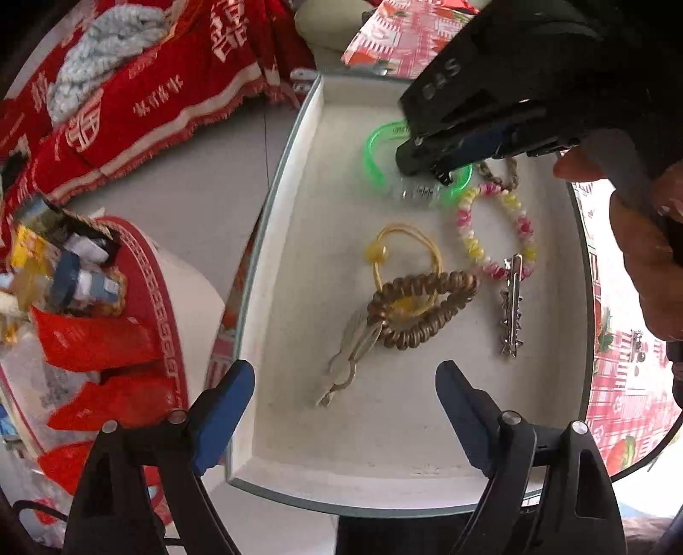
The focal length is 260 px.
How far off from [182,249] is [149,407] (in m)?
0.637

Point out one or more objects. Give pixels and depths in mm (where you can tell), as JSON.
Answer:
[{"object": "yellow hair tie", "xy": [406, 239]}, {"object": "white tray", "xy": [299, 214], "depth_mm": 165}, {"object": "round red box", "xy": [141, 299], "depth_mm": 368}, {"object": "pink-and-yellow bead bracelet", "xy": [470, 243]}, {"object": "silver clip", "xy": [510, 312], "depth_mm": 140}, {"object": "green bangle", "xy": [376, 145]}]

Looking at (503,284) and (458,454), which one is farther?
(503,284)

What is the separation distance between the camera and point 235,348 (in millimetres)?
116

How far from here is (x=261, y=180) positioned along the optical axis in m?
0.798

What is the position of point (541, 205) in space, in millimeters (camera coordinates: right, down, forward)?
(159, -70, 161)

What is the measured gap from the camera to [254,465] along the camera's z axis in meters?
0.120

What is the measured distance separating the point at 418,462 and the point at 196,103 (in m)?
1.088

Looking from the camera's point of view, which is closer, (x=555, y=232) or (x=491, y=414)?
(x=491, y=414)

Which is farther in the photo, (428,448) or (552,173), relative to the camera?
(552,173)

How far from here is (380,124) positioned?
18.1 cm

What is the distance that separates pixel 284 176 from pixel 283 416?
140 mm

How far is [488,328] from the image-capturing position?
143 mm

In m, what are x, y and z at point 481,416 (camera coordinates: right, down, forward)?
(0.044, 0.040, 0.070)

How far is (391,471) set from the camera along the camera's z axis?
0.128 metres

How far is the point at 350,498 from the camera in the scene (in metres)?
0.108

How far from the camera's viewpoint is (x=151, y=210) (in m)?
0.795
